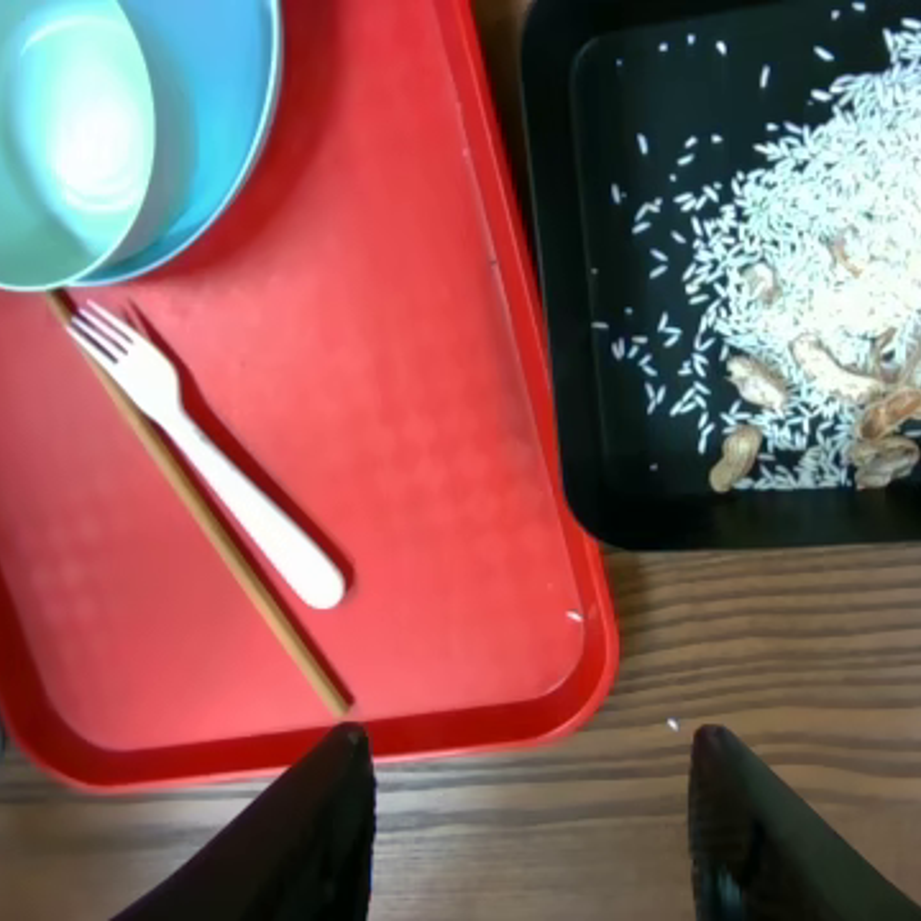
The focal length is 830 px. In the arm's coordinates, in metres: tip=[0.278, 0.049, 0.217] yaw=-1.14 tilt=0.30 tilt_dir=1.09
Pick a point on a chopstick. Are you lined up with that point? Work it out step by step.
Chopstick: at (239, 564)
Where the gripper would land: (642, 438)
Offset right in the picture ≈ -0.170 m
Offset up in the picture ≈ -0.061 m
Picture right, in the arm's axes = (cos(yaw), sin(yaw)) = (cos(-1.14), sin(-1.14)) = (0.418, -0.909)
Picture up, in the arm's axes = (-sin(yaw), cos(yaw)) = (0.909, 0.418)
Move = offset right · picture right + offset up · picture up = -0.170 · (0.418, -0.909) + (-0.061) · (0.909, 0.418) = (-0.127, 0.129) m
Goal = tip + move = (0.278, 0.049) + (-0.127, 0.129) = (0.151, 0.178) m
Distance to move = √((-0.127)² + 0.129²) = 0.181 m
Lined up (within 0.02 m)? 0.181 ≥ 0.02, so no
